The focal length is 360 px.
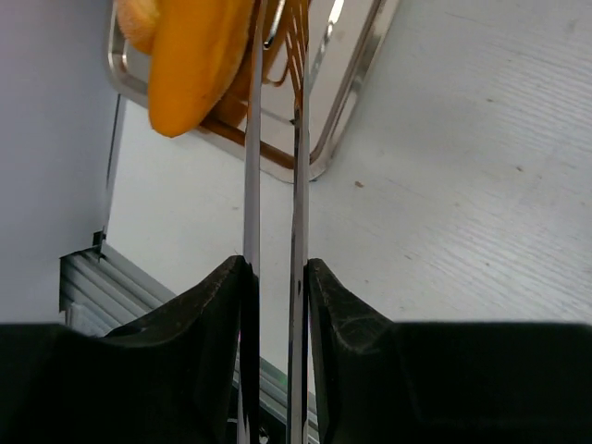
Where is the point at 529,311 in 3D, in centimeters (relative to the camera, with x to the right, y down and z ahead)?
(16.7, 5.9, 24.9)

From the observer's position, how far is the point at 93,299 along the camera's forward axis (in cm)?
48.6

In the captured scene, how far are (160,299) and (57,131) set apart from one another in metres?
0.21

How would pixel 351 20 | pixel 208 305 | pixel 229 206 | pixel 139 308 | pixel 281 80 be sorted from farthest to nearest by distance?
pixel 139 308
pixel 229 206
pixel 281 80
pixel 351 20
pixel 208 305

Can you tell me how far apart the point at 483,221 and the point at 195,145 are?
0.25 metres

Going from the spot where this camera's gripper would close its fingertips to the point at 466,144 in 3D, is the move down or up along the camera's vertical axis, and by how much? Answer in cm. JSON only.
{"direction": "up", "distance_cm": 7.1}

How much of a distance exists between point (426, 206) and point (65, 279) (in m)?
0.48

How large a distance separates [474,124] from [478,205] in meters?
0.05

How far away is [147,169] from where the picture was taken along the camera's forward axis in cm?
38.1

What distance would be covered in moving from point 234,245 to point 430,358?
1.072ft

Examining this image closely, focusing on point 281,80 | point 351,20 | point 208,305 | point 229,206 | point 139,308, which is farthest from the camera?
point 139,308

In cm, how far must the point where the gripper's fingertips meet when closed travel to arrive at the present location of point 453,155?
16.5

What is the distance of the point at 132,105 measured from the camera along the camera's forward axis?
368 mm

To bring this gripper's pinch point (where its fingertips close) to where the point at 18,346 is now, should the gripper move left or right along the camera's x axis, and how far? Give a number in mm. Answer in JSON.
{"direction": "left", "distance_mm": 20}

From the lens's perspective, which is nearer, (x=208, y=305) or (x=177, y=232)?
(x=208, y=305)

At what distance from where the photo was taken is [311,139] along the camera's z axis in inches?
11.33

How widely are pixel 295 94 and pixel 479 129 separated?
135mm

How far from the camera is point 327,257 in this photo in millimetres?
310

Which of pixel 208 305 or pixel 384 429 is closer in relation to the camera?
pixel 384 429

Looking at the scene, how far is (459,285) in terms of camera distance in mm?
266

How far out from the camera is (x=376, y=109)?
26.0 cm

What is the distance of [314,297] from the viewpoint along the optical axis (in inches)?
3.93

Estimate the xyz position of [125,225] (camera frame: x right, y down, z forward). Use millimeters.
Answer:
(-190, 0, 420)

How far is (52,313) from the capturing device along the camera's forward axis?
0.51 m

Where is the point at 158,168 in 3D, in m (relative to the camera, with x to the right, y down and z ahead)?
(-0.134, -0.058, 0.373)

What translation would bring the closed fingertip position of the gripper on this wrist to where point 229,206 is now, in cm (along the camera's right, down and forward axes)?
(-5.0, -3.4, 19.3)

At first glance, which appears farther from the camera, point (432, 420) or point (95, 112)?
point (95, 112)
